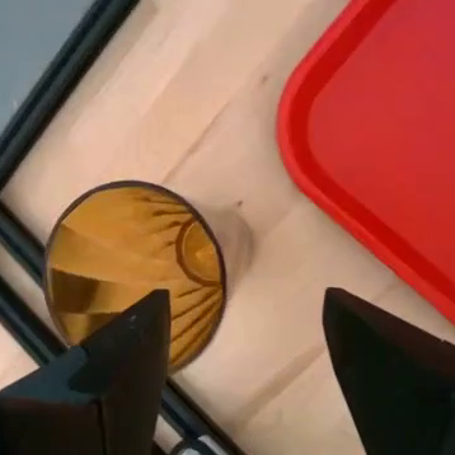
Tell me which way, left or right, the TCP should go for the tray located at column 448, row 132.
Right
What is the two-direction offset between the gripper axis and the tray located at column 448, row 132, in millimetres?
Right: 153 millimetres / up: 23 millimetres
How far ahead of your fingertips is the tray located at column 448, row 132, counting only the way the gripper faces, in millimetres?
Around 199 millimetres
